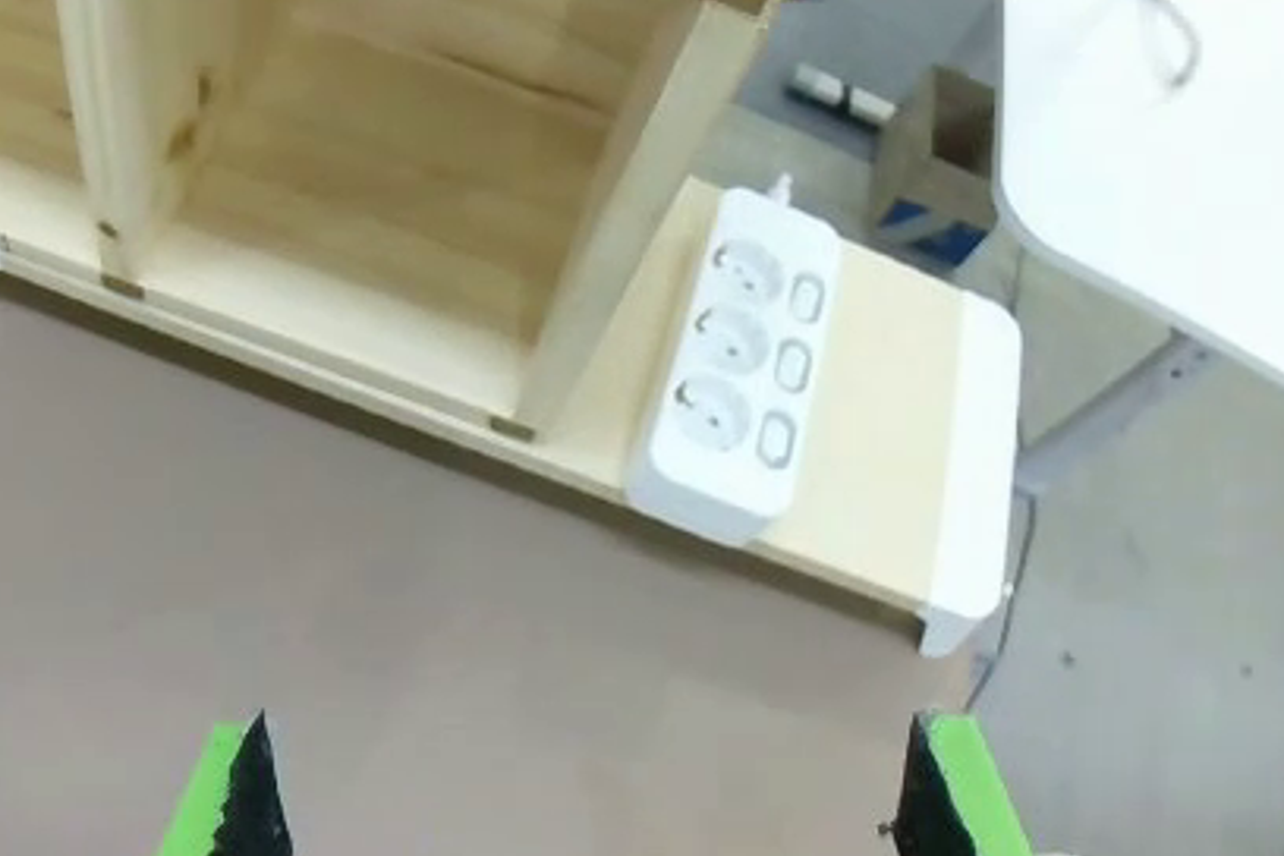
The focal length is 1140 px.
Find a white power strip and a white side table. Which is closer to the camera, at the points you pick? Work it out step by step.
White power strip: pixel (734, 347), depth ≈ 52.1 cm
White side table: pixel (1260, 187), depth ≈ 87.7 cm
Compare the depths: 52.1 < 87.7
Answer: white power strip
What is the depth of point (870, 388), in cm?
58.4
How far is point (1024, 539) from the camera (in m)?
1.74
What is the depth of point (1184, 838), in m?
1.58
